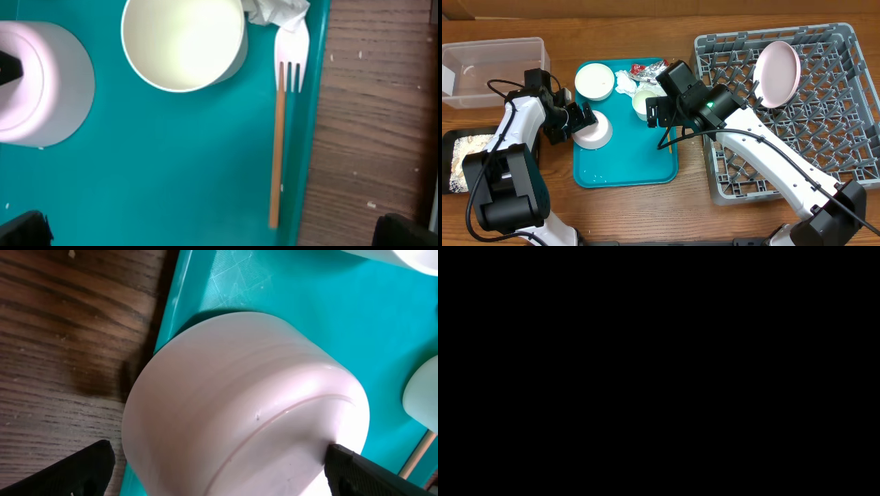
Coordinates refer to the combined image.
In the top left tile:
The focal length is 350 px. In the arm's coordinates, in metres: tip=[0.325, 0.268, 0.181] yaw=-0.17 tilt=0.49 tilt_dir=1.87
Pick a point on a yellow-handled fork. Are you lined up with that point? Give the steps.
Yellow-handled fork: at (278, 160)
Where the gripper would land: (266, 149)
Error right in the picture ≈ 0.009 m
Error up in the picture ≈ -0.008 m
Picture right, in the arm's axes = (cos(yaw), sin(yaw)) = (cos(-0.17), sin(-0.17)) = (0.986, -0.169)
Picture up, in the arm's axes = (-sin(yaw), cos(yaw)) = (0.169, 0.986)
Move = error right · picture right + error up · picture up = 0.009 · (0.986, -0.169) + (-0.008) · (0.169, 0.986) = (0.008, -0.009) m
Goal = tip + move = (0.325, 0.268) + (0.008, -0.009) = (0.333, 0.259) m
Distance to move = √(0.008² + (-0.009)²) = 0.012 m
Lined up (within 0.02 m)? 0.012 < 0.02, so yes
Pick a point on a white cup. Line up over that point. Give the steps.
White cup: at (183, 26)
Where the gripper would land: (266, 149)
Error right in the picture ≈ -0.060 m
Error up in the picture ≈ 0.094 m
Picture right, in the arm's axes = (cos(yaw), sin(yaw)) = (cos(-0.17), sin(-0.17)) = (0.986, -0.169)
Picture up, in the arm's axes = (-sin(yaw), cos(yaw)) = (0.169, 0.986)
Move = error right · picture right + error up · picture up = -0.060 · (0.986, -0.169) + 0.094 · (0.169, 0.986) = (-0.043, 0.103) m
Goal = tip + move = (0.325, 0.268) + (-0.043, 0.103) = (0.282, 0.371) m
Distance to move = √((-0.043)² + 0.103²) = 0.112 m
Lined up before the move (within 0.02 m)? 0.112 ≥ 0.02, so no
